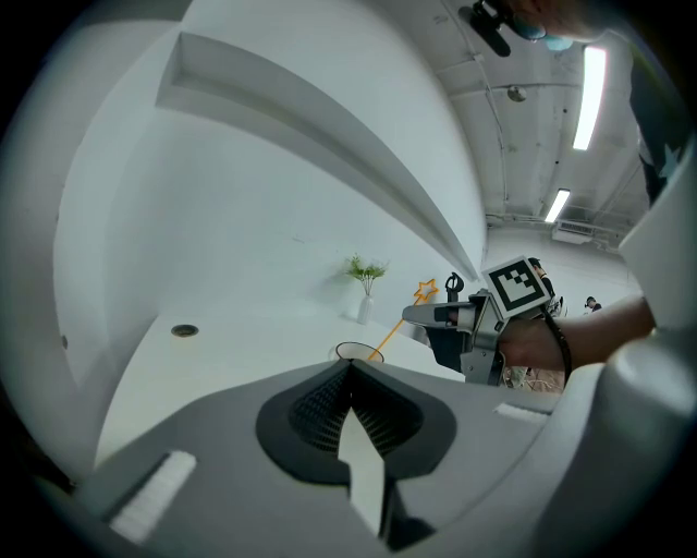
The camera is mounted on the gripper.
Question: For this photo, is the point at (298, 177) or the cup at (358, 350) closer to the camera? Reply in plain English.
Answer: Between the cup at (358, 350) and the point at (298, 177), the nearer to the camera turns out to be the cup at (358, 350).

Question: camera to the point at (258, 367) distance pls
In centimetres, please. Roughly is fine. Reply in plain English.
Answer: Along the camera's viewing axis, the point at (258, 367) is 27 cm out.

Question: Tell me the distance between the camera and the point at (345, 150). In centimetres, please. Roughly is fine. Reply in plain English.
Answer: The point at (345, 150) lies at roughly 61 cm from the camera.

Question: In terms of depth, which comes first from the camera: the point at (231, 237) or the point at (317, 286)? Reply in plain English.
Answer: Comparing the point at (231, 237) with the point at (317, 286), the nearer to the camera is the point at (231, 237).

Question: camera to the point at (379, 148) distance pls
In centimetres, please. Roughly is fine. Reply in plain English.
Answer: Along the camera's viewing axis, the point at (379, 148) is 56 cm out.

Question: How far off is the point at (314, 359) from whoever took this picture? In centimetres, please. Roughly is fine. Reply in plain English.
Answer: The point at (314, 359) is at a depth of 36 cm.

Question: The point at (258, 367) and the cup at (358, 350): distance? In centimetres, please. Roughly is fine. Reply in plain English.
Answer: Straight-line distance, the point at (258, 367) to the cup at (358, 350): 20 cm.

